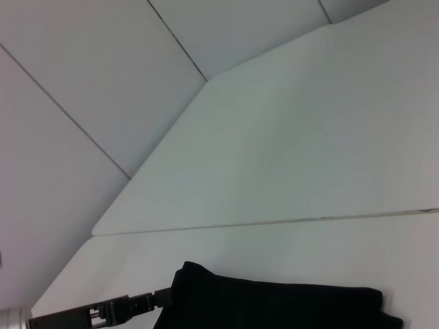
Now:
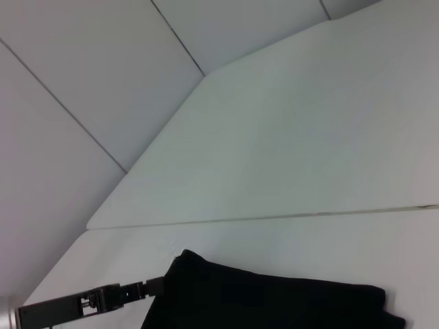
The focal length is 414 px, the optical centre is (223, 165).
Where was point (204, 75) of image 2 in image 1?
[206, 80]
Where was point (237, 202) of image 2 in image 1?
[241, 207]
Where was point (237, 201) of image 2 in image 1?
[241, 206]
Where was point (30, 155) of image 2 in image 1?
[35, 163]
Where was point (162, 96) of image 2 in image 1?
[164, 102]
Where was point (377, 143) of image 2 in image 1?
[379, 147]
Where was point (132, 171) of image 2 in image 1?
[136, 177]
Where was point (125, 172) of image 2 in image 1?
[128, 178]
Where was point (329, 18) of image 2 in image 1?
[330, 21]
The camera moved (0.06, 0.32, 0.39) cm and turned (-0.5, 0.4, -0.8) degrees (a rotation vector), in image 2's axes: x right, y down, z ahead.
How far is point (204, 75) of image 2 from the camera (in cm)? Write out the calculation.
In image 1: (206, 80)
Lens distortion: small
With the camera's turn undone = (206, 80) rotated by (0.5, -0.4, 0.8) degrees = (204, 76)
Parallax in y = 76 − 75 = 1 px, too small to triangulate
Depth by eye ≈ 124.7 cm
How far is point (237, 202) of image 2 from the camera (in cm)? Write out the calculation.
In image 1: (241, 207)
Lens distortion: small
With the camera's turn undone = (241, 207) rotated by (0.5, -0.4, 0.8) degrees = (238, 204)
Parallax in y = 204 − 202 = 2 px, too small to triangulate
Depth by eye ≈ 61.4 cm
